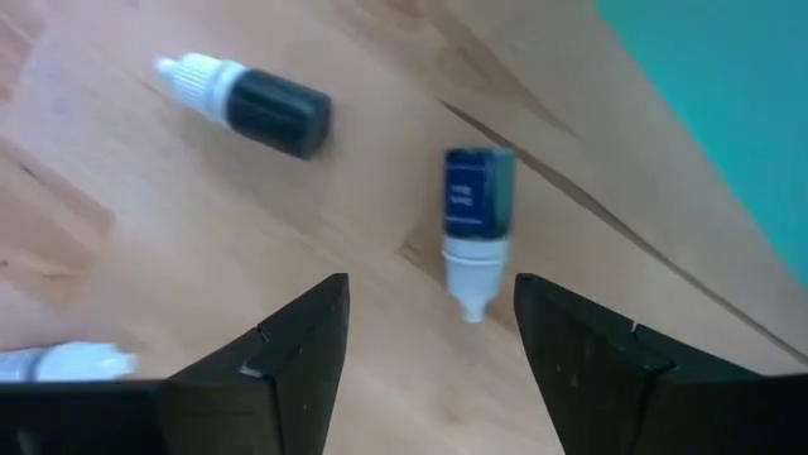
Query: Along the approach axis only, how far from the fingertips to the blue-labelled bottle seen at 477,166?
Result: Something like 0.006 m.
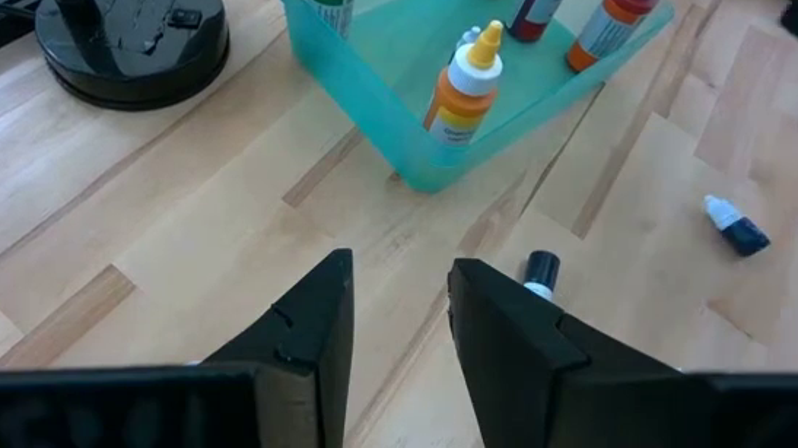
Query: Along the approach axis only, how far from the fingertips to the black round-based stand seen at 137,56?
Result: Something like 0.225 m.
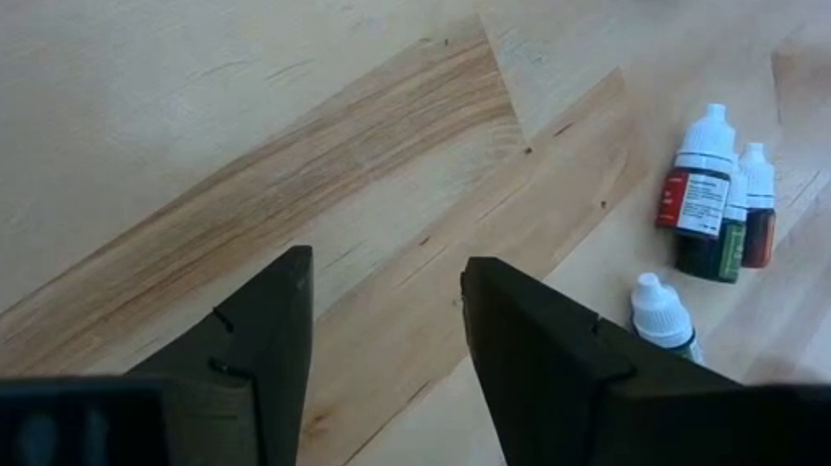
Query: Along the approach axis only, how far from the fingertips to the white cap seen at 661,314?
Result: Something like 0.056 m.
